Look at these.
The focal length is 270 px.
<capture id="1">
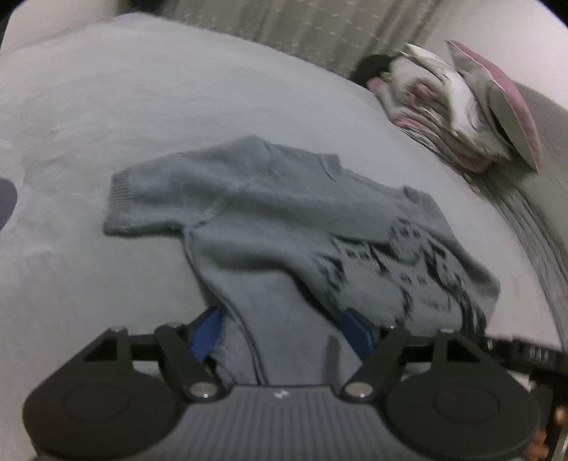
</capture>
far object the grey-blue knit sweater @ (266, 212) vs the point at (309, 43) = The point at (309, 43).
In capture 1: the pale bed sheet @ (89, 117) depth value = 0.242 meters.
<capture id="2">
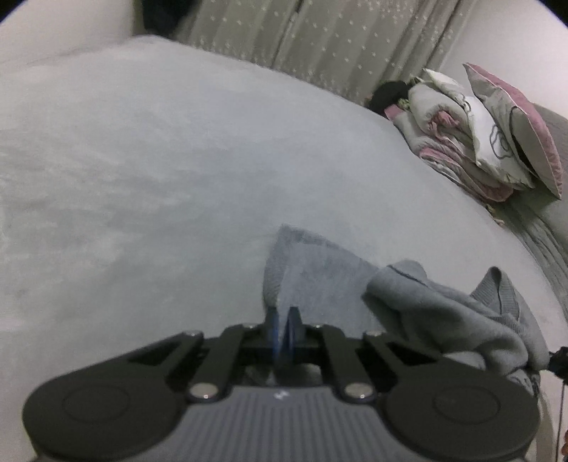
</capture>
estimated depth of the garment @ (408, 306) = 0.184 meters.
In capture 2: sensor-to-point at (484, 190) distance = 0.830 meters.
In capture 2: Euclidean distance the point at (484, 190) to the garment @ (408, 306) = 1.010 meters.
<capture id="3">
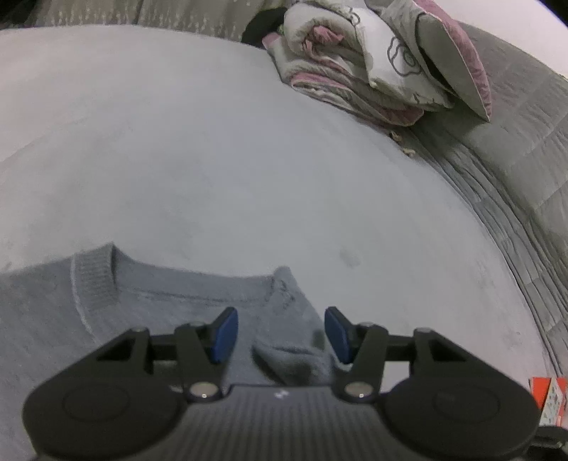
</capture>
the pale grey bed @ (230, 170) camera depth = 0.269 meters.
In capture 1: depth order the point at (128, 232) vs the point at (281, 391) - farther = The point at (128, 232).
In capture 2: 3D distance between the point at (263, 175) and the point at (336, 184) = 0.108 meters.
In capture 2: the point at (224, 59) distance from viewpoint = 0.933 meters.
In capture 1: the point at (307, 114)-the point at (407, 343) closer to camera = The point at (407, 343).
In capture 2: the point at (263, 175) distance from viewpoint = 0.300 meters.
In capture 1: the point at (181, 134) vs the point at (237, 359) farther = The point at (181, 134).
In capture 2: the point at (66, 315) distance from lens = 0.116 meters.
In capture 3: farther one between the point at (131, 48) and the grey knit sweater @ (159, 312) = The point at (131, 48).
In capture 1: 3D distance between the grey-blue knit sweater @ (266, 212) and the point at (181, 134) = 0.162 meters.
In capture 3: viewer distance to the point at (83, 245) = 0.146 meters.
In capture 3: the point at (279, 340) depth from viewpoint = 0.164 meters.
